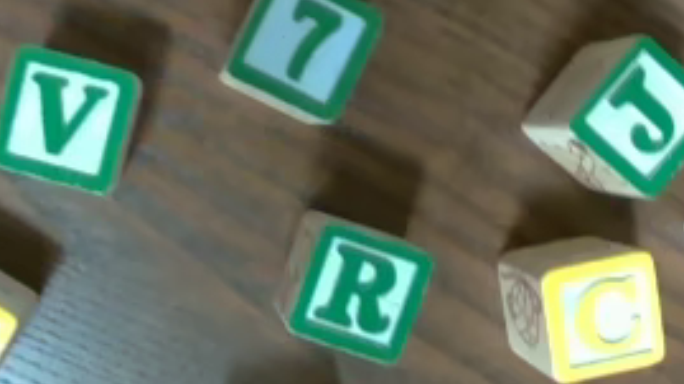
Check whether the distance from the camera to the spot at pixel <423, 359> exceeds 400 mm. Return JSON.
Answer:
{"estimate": false}
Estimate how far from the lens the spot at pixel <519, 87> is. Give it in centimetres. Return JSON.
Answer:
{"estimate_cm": 24.4}
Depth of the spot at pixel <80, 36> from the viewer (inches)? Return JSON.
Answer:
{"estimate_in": 8.6}
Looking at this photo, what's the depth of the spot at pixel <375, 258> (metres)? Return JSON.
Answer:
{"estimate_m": 0.208}
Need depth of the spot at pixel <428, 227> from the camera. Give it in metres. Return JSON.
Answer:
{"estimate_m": 0.242}
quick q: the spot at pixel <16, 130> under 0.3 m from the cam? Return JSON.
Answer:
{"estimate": true}
